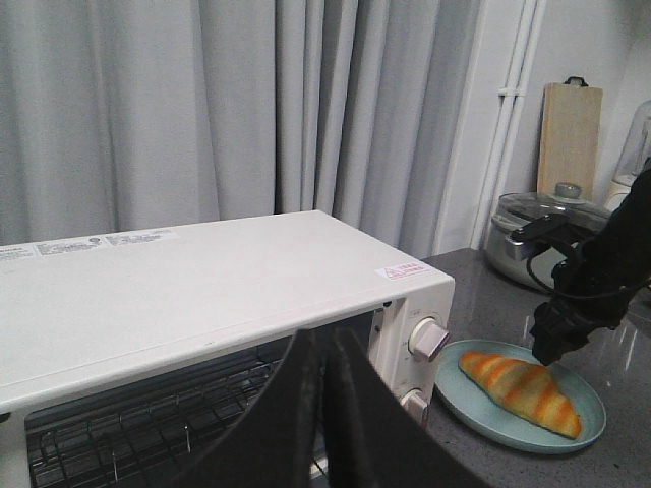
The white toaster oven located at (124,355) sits 11.1 inches from the camera.
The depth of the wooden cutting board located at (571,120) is 47.9 inches.
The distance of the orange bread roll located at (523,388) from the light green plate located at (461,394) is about 2.7 inches.
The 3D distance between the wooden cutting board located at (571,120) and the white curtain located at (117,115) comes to 41.2 inches.
